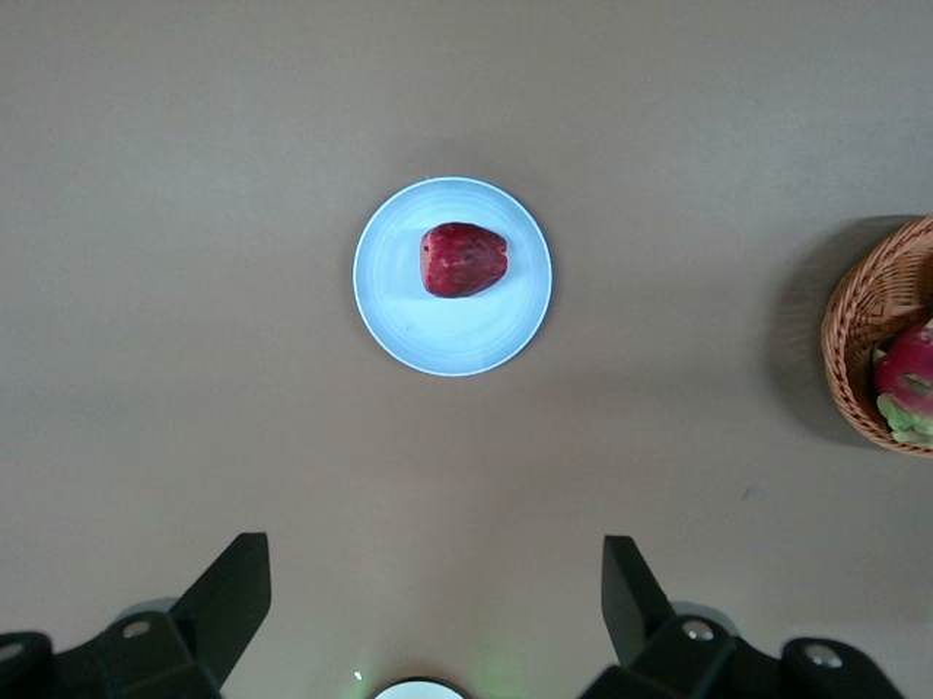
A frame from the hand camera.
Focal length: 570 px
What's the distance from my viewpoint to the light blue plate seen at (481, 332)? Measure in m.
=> That's 0.593 m.
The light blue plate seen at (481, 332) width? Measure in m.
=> 0.199 m or so.
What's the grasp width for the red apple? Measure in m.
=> I'd say 0.082 m.
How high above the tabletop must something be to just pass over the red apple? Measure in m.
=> It reaches 0.082 m.
